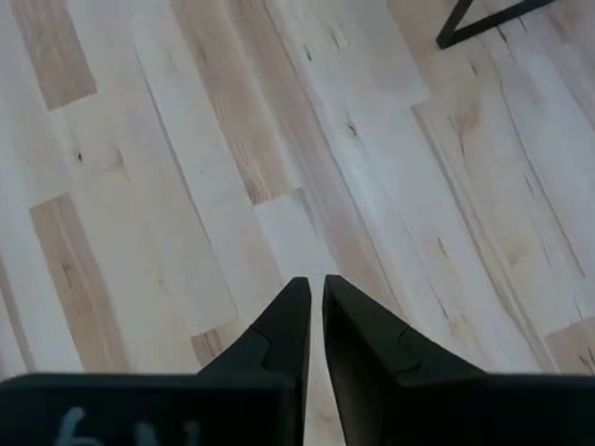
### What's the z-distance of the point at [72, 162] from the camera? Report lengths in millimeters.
From where the picture was taken, the point at [72, 162] is about 334 mm away.

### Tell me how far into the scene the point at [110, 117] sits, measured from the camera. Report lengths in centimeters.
Measured from the camera, the point at [110, 117] is 34.0 cm away.

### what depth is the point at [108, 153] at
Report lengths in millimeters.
From where the picture was taken, the point at [108, 153] is about 336 mm away.

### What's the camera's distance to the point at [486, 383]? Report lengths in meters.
The distance from the camera to the point at [486, 383] is 0.038 m.

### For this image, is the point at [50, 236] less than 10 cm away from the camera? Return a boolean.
false

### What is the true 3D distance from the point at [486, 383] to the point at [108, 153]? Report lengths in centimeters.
Measured in 3D, the distance from the point at [486, 383] to the point at [108, 153] is 35.6 cm.

